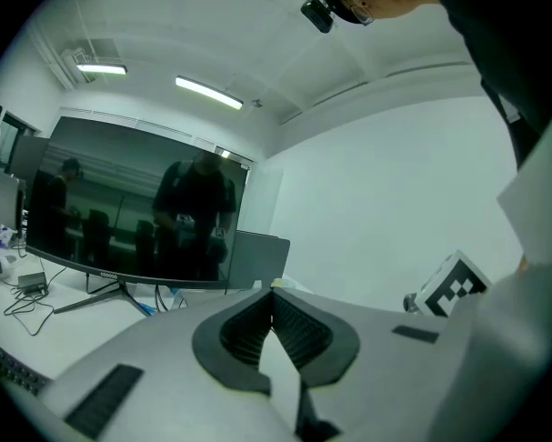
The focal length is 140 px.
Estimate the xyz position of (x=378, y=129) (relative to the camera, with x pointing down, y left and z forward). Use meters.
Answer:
(-0.956, -1.079, 1.085)

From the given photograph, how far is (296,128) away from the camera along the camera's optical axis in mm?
2563

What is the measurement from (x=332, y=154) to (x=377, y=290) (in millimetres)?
1546

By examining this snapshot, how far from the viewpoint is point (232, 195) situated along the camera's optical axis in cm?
36.8

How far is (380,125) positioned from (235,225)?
1736mm

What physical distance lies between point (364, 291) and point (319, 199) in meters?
1.083

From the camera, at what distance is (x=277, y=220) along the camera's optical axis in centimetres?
216.4

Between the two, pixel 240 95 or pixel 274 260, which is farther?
pixel 240 95

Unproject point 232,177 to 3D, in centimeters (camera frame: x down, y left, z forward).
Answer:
(-12.3, 12.3, 36.7)

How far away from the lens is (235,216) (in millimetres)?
375

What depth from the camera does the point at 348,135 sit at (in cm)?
137.3

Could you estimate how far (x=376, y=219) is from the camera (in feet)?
3.490

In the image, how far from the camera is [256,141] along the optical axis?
9.136 feet

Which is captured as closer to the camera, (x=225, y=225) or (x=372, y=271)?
(x=225, y=225)

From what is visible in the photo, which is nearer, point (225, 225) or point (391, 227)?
point (225, 225)

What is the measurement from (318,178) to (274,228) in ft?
3.365

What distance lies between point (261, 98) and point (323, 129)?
1.582 m

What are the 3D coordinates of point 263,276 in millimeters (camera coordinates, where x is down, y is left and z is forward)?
(243, 55, 568)

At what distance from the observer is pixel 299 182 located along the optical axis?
1921 mm

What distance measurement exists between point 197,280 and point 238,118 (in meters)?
3.261

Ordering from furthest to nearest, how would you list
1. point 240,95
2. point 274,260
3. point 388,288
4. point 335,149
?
point 240,95 → point 335,149 → point 388,288 → point 274,260

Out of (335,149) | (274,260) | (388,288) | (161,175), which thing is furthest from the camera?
(335,149)

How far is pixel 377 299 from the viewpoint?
901 millimetres
